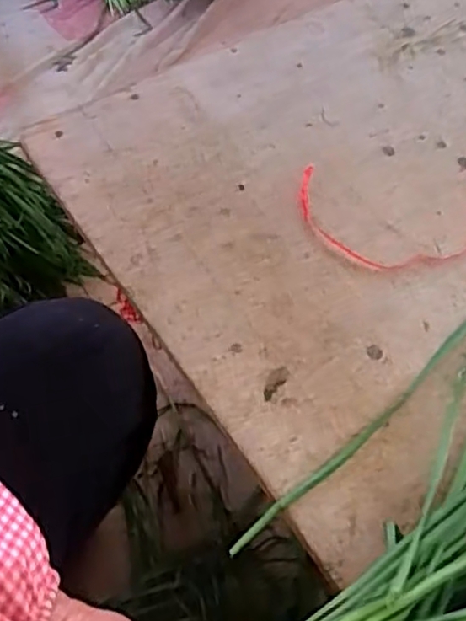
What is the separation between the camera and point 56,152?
0.50 metres

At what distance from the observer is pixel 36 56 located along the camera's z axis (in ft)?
3.47

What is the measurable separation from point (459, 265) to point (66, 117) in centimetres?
34.9

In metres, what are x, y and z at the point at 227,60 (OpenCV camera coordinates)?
(-0.006, -0.242, 0.569)

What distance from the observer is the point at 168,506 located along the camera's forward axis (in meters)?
0.76

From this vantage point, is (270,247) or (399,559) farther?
(270,247)

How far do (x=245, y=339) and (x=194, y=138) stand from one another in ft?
0.62

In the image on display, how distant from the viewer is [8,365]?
38.6 centimetres

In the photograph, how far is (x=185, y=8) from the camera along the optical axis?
1142 mm

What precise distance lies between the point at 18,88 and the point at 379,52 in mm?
679

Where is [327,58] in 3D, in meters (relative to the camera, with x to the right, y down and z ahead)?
(0.093, -0.248, 0.582)

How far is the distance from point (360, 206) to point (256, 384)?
0.18m

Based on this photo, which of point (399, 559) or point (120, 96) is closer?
point (399, 559)

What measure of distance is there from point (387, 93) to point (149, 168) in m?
0.24

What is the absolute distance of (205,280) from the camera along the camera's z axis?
0.46 m

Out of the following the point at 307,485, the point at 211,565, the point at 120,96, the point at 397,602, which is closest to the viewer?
the point at 397,602

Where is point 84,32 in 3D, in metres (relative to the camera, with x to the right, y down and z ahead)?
(-0.295, -0.552, 1.149)

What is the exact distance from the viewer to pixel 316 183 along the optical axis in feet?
1.68

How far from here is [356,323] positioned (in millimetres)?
462

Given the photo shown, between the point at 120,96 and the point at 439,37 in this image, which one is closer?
the point at 120,96

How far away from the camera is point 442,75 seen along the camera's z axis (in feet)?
1.96

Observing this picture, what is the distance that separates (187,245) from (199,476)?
1.276 ft

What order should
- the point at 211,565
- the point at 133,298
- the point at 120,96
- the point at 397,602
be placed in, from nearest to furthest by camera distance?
the point at 397,602 → the point at 133,298 → the point at 120,96 → the point at 211,565
